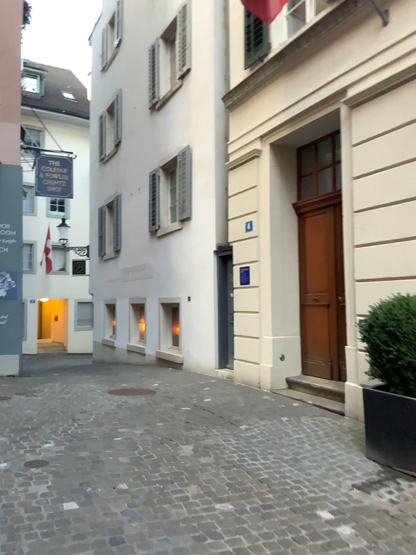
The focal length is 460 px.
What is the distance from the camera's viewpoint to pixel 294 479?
11.4ft

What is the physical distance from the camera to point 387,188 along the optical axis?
4695mm

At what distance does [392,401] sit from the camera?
367cm

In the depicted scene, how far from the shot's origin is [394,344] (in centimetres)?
371

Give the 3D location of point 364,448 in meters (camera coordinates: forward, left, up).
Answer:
(4.13, -1.40, -1.59)

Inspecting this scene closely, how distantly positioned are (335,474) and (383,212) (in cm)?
261

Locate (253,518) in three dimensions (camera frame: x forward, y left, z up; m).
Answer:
(2.83, -0.28, -1.51)

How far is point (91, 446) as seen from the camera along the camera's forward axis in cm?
394

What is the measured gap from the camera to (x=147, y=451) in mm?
3932

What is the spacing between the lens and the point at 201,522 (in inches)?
107

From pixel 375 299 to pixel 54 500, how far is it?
139 inches

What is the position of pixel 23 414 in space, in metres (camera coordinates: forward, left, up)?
(4.97, 1.97, -1.53)

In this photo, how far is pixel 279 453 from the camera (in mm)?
4031

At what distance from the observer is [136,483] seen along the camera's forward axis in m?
3.23
